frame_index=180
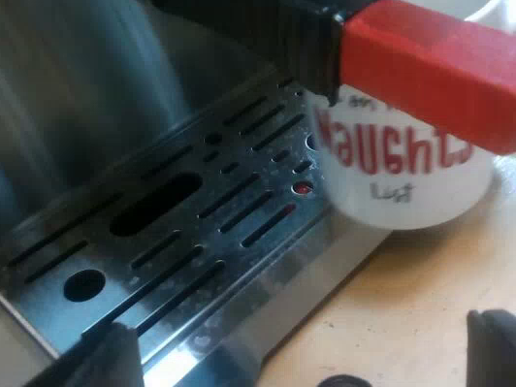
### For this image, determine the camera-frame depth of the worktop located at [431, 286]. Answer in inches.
Maybe 12.2 inches.

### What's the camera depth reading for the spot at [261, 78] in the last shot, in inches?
I'd estimate 14.7 inches.

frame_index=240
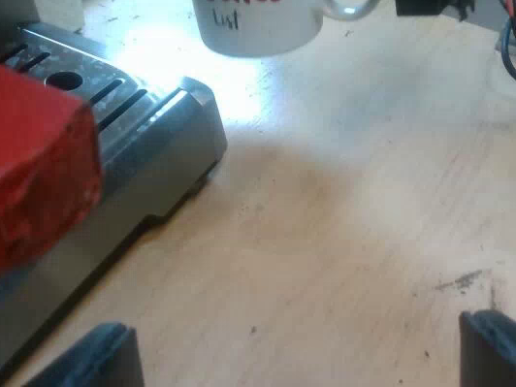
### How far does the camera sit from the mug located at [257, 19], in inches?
Roughly 13.0 inches from the viewpoint.

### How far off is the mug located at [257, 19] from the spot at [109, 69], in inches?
Just about 3.3 inches.

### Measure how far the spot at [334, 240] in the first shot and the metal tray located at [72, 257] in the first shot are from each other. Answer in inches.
It's about 4.8 inches.

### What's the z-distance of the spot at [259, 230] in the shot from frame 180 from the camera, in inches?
Maybe 11.0 inches.

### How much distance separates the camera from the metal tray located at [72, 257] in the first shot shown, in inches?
Somewhere near 11.0 inches.

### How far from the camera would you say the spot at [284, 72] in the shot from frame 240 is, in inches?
Maybe 17.6 inches.

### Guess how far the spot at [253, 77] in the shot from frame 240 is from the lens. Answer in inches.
Close to 17.3 inches.

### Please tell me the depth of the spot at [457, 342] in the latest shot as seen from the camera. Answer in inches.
It's 11.0 inches away.

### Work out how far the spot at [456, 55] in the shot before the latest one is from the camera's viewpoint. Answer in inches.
4.8 inches or so.

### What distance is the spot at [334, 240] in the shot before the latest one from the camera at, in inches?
10.9 inches.

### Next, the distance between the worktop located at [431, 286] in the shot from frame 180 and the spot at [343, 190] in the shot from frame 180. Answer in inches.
Somewhere around 3.4 inches.

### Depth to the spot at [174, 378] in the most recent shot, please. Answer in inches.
About 10.1 inches.

